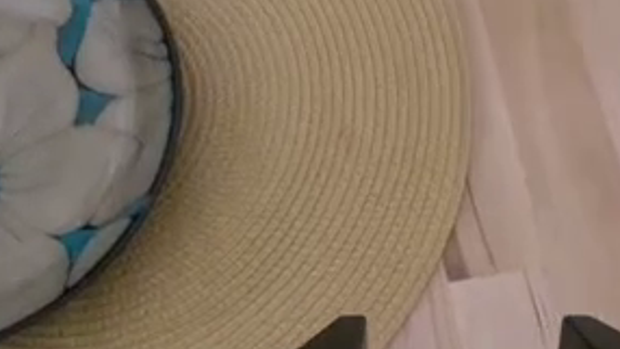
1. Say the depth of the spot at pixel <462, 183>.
31.1 cm.
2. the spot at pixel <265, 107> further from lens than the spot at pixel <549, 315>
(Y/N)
Y.
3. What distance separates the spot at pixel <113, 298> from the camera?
31.9 cm.
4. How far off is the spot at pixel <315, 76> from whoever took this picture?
34.5 cm.
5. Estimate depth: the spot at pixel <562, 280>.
29.0 cm.
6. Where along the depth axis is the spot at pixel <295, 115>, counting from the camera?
33.8 cm.
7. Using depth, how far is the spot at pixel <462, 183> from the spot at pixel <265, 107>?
10.1 cm.
